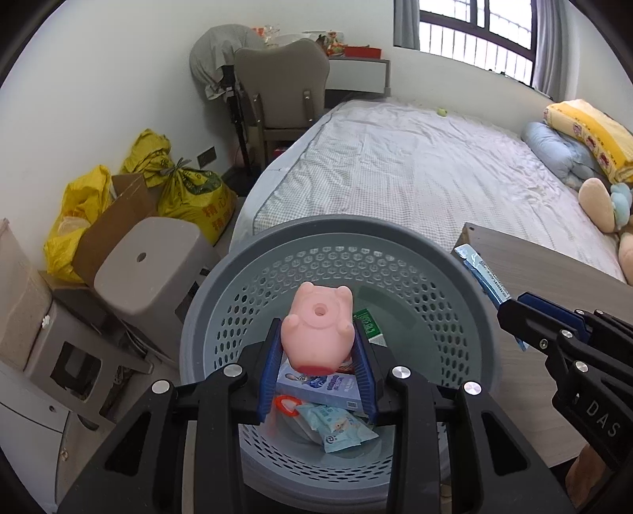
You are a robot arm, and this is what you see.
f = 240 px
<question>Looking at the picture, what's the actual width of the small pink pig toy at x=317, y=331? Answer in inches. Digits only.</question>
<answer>1.2</answer>
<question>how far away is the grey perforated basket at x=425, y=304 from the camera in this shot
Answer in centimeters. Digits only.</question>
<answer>25.7</answer>
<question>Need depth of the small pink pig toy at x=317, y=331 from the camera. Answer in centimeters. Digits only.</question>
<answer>10.1</answer>
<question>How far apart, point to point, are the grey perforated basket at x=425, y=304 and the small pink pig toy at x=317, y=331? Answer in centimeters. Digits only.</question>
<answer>20.0</answer>
